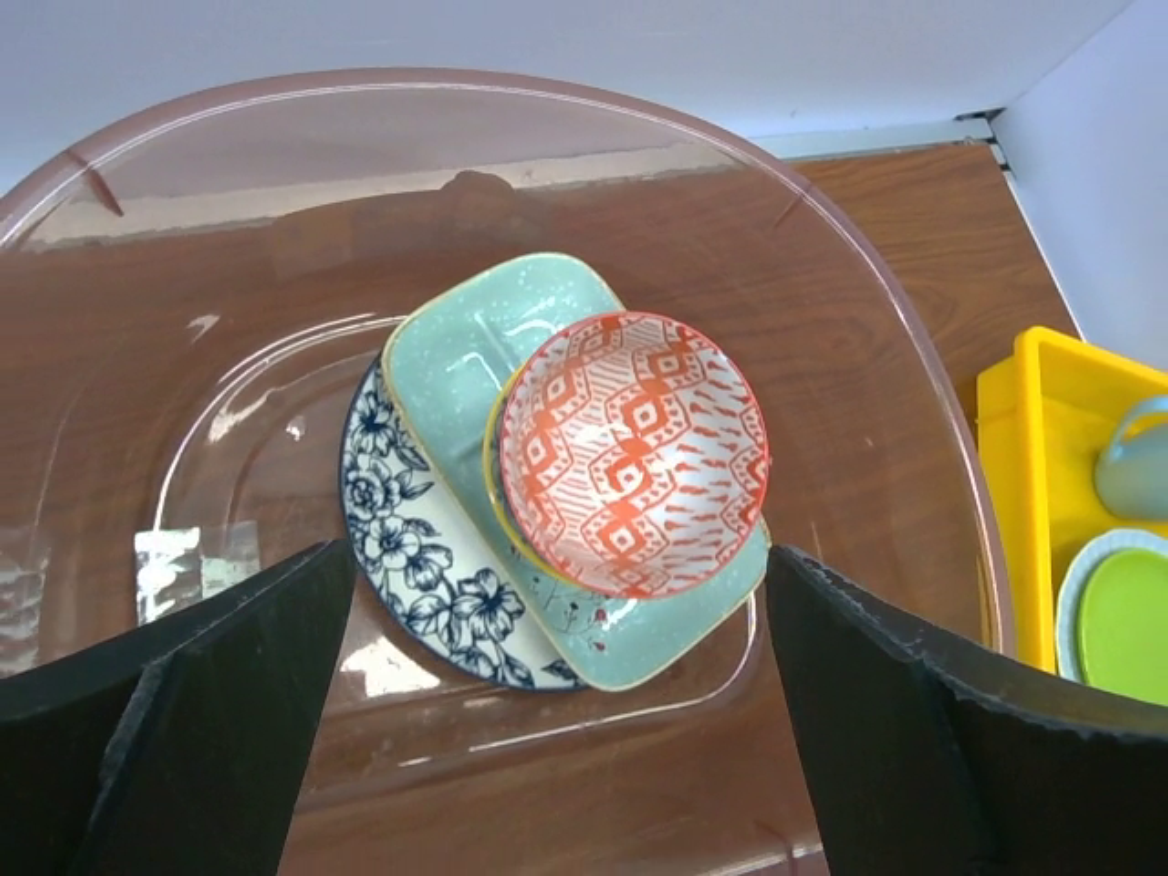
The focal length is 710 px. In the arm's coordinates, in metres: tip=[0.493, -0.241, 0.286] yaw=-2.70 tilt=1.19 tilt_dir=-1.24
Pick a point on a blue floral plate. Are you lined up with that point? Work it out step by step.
Blue floral plate: at (424, 555)
Spot straight below the gripper: (451, 634)
Error right in the image: about -0.014 m
Error up in the image: about 0.038 m
Image right, in the arm's axes = (cos(yaw), sin(yaw)) = (cos(-2.70), sin(-2.70)) = (-0.904, -0.427)
Image up, in the arm's axes = (-sin(yaw), cos(yaw)) = (0.427, -0.904)
Move = error right * image right + error up * image up = -0.014 * (-0.904, -0.427) + 0.038 * (0.427, -0.904) = (0.029, -0.028) m
Target = tip + move = (0.493, -0.241) + (0.029, -0.028) = (0.522, -0.269) m
Distance to move = sqrt(0.029^2 + (-0.028)^2) = 0.040 m
Lined up (within 0.02 m)? 0.040 >= 0.02, so no
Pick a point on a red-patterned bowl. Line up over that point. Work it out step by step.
Red-patterned bowl: at (634, 457)
Spot straight below the gripper: (451, 634)
Error right in the image: about 0.075 m
Error up in the image: about 0.079 m
Image right, in the arm's axes = (cos(yaw), sin(yaw)) = (cos(-2.70), sin(-2.70)) = (-0.904, -0.427)
Image up, in the arm's axes = (-sin(yaw), cos(yaw)) = (0.427, -0.904)
Move = error right * image right + error up * image up = 0.075 * (-0.904, -0.427) + 0.079 * (0.427, -0.904) = (-0.034, -0.103) m
Target = tip + move = (0.493, -0.241) + (-0.034, -0.103) = (0.459, -0.344) m
Distance to move = sqrt((-0.034)^2 + (-0.103)^2) = 0.108 m
Already lined up (within 0.02 m)? 0.108 >= 0.02, so no
